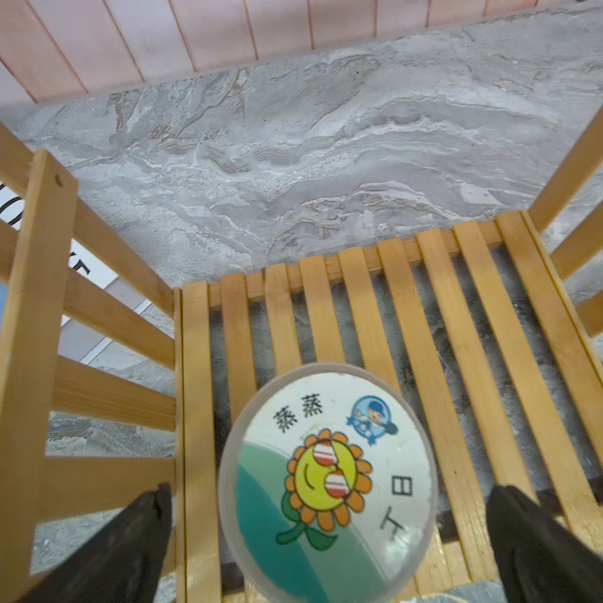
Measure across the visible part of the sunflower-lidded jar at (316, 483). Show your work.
Real size ≈ 8.0 cm
Endpoints: (218, 483), (436, 483)
Size in the image = 436 − 218 = 218 px
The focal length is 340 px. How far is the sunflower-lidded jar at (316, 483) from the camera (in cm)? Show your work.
Distance = focal length × real size / size in the image = 340 × 8.0 / 218 = 12.5 cm
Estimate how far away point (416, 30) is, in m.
0.383
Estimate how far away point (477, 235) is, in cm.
25.2
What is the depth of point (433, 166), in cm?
30.5
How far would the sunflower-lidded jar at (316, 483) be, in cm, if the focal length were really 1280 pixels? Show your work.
Distance = focal length × real size / size in the image = 1280 × 8.0 / 218 = 47.0 cm
